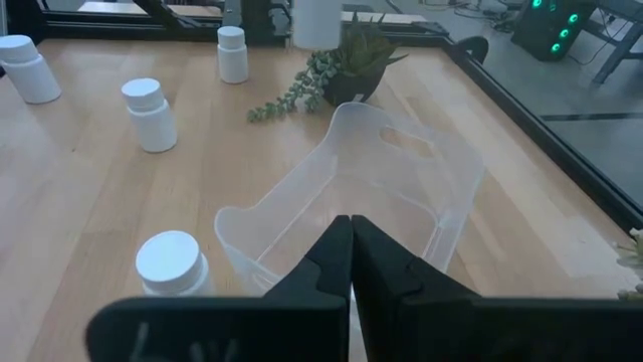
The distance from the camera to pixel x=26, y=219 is 0.283 m.
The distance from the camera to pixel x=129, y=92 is 0.318 m.
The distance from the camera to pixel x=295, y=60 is 0.558 m.
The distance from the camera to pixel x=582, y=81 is 2.827 m.
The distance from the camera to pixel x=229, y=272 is 0.266 m.
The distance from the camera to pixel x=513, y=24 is 3.289 m.
